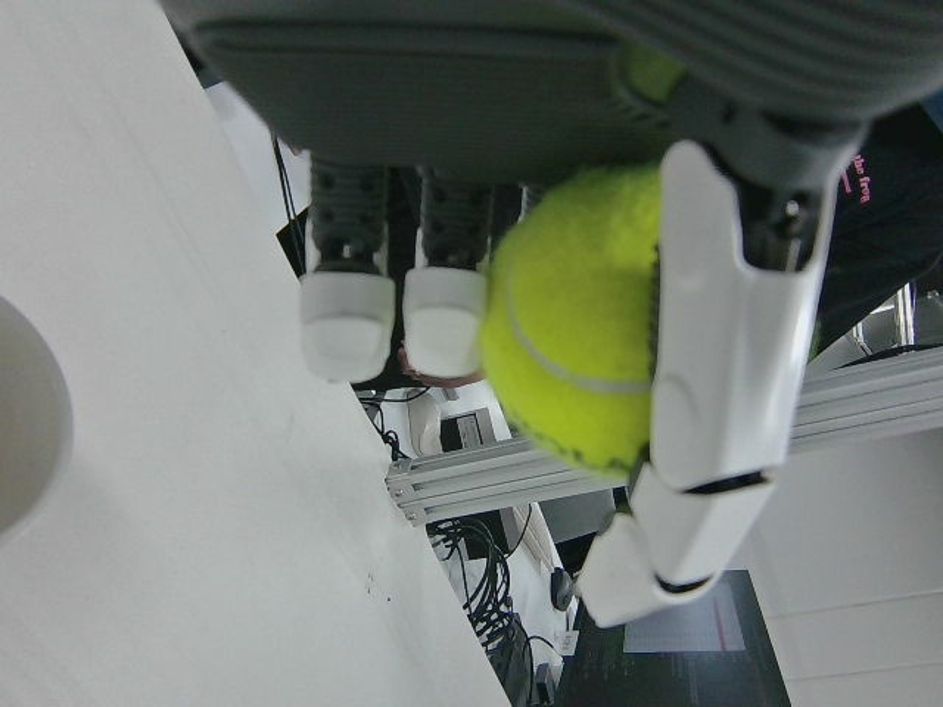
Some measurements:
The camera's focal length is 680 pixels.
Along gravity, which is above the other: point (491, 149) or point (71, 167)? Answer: It's point (491, 149).
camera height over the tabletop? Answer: It's 30.8 centimeters up.
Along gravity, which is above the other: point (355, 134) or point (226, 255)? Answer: It's point (355, 134).
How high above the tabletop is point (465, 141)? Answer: Its height is 28.7 centimeters.
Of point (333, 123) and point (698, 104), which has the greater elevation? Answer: Point (698, 104) is higher.
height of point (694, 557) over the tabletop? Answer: Its height is 30.3 centimeters.
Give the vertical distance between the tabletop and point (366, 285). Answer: Its height is 25.3 centimeters.
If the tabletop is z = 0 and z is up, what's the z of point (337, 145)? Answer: Its height is 27.0 centimeters.
